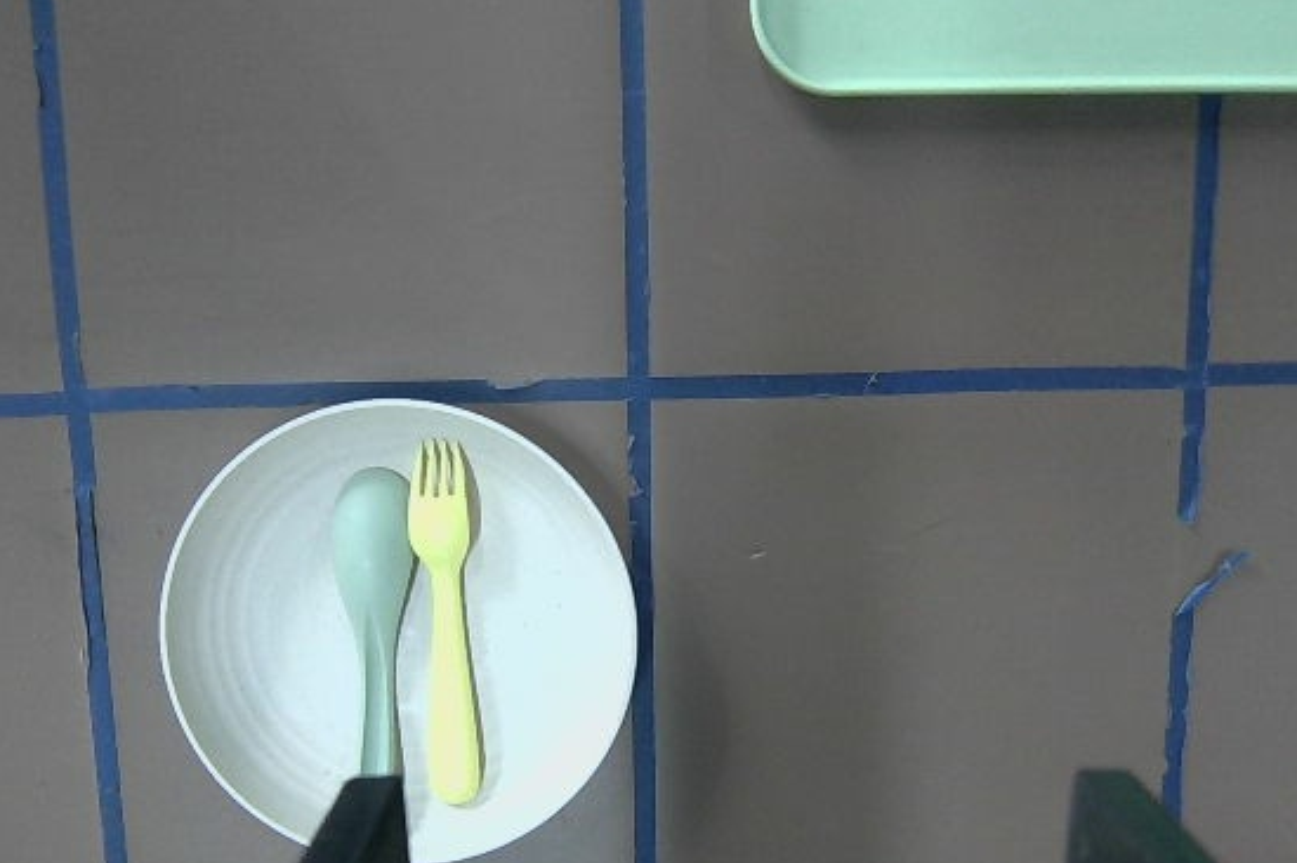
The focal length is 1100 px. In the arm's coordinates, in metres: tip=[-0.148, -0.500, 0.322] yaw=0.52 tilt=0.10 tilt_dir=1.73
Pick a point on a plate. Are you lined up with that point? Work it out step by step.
Plate: pixel (258, 661)
Spot straight below the gripper: (675, 539)
Gap right in the image ≈ -0.181 m
Gap up in the image ≈ -0.051 m
Image right, in the arm's axes = (cos(yaw), sin(yaw)) = (cos(0.52), sin(0.52)) = (0.868, 0.497)
Image up, in the arm's axes = (-sin(yaw), cos(yaw)) = (-0.497, 0.868)
Move = gap right × image right + gap up × image up = -0.181 × (0.868, 0.497) + (-0.051) × (-0.497, 0.868) = (-0.132, -0.134) m
Goal = tip + move = (-0.148, -0.500) + (-0.132, -0.134) = (-0.280, -0.634) m
Length of the move = √((-0.132)² + (-0.134)²) = 0.188 m
Lined up (within 0.02 m)? 0.188 ≥ 0.02, so no
